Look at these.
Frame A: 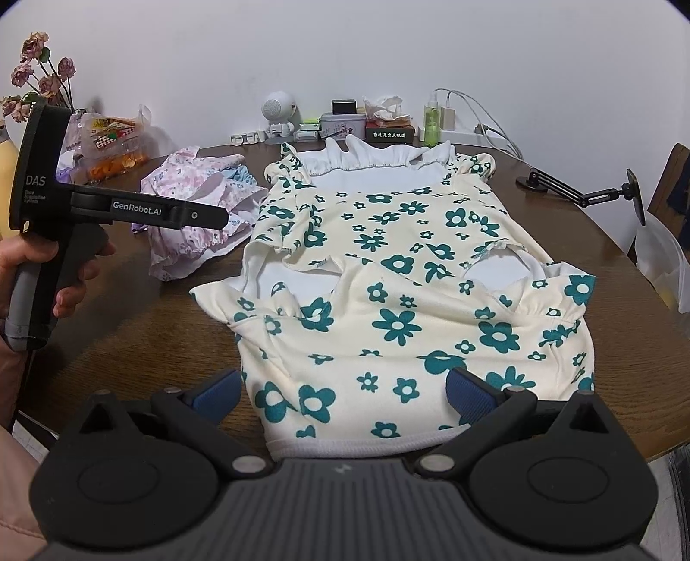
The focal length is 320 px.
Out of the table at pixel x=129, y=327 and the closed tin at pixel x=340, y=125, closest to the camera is the table.
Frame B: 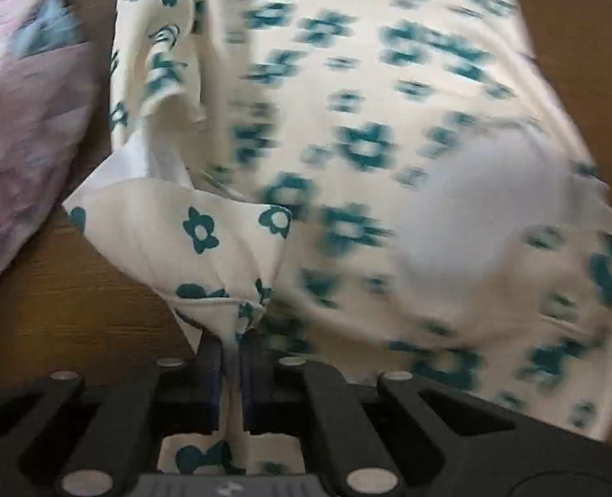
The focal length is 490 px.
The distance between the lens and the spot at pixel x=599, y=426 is 16.7 centimetres.
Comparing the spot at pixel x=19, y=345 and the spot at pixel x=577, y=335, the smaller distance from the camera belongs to the spot at pixel x=577, y=335.
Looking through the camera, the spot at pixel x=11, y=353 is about 27.8 centimetres away.
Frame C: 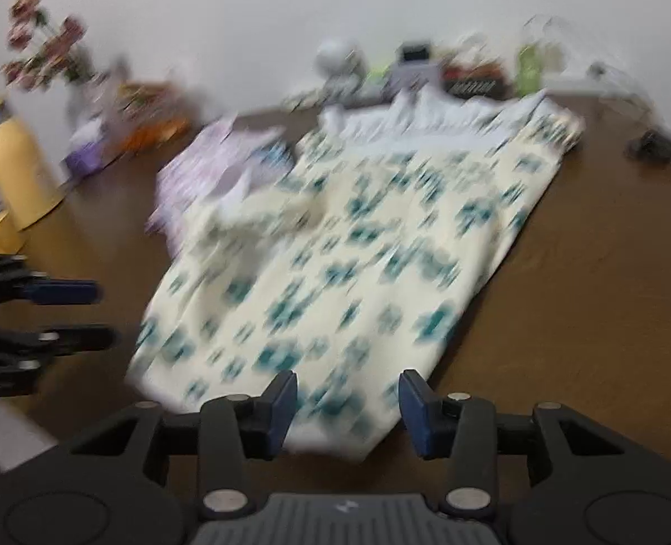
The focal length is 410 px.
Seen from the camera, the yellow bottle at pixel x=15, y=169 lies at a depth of 71.3 centimetres.
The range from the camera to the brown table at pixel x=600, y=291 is 28.6 centimetres.
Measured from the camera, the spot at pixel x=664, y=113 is 55.2 centimetres away.
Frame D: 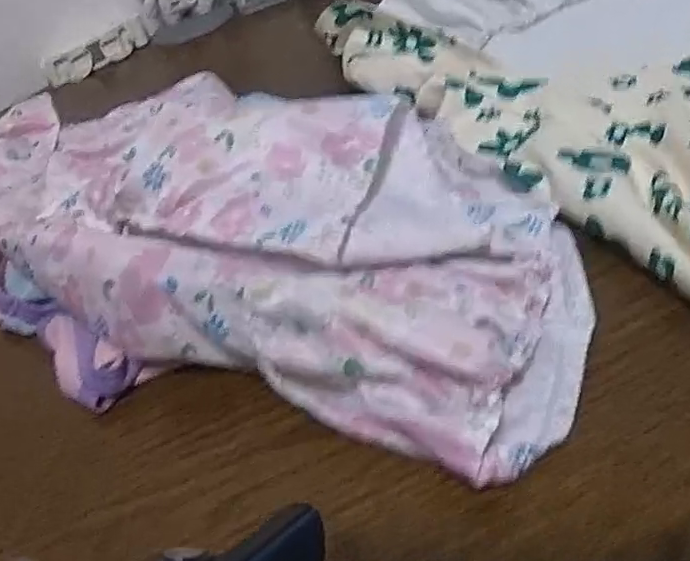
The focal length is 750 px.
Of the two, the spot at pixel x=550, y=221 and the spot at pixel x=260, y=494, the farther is the spot at pixel x=550, y=221.
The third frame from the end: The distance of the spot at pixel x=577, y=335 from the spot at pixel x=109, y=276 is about 25.3 centimetres.
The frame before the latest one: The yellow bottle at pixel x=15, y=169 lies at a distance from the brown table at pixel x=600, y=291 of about 105.5 centimetres.
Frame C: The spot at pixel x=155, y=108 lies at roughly 89.6 centimetres from the camera.
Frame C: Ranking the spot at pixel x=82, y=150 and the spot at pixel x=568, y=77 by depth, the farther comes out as the spot at pixel x=82, y=150.
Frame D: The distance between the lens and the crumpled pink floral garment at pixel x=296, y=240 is 24.8 centimetres.
